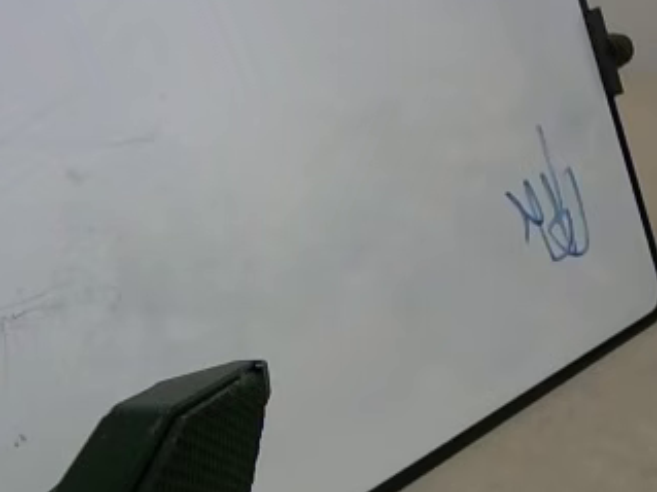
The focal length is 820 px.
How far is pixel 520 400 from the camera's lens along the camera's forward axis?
25.3 cm

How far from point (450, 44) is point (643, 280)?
4.65 inches

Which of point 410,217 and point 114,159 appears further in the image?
point 410,217

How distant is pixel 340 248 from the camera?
22.7 centimetres

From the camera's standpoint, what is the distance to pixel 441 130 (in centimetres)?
25.5

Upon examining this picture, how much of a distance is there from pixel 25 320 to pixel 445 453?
119mm

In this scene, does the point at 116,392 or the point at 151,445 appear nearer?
the point at 151,445

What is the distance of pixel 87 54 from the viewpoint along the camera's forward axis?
0.200m

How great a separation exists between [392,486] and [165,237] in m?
0.091

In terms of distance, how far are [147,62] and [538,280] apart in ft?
0.457

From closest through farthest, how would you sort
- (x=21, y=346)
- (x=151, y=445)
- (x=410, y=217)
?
(x=151, y=445) < (x=21, y=346) < (x=410, y=217)

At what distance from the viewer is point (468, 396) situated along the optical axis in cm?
24.3

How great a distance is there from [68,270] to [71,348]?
0.057ft

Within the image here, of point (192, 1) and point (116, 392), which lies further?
point (192, 1)

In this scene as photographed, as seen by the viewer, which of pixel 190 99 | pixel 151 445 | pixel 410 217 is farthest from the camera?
pixel 410 217

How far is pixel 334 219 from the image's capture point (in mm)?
228

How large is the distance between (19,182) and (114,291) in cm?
3.0

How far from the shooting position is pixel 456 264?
249mm

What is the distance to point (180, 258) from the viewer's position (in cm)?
20.3

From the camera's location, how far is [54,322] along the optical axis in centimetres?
18.5

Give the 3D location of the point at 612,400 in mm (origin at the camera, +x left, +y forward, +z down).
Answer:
(-92, 252, 50)

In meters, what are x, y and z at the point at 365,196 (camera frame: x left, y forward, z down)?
(-0.011, 0.235, -0.014)

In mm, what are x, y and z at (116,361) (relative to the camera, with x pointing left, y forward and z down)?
(47, 191, 26)
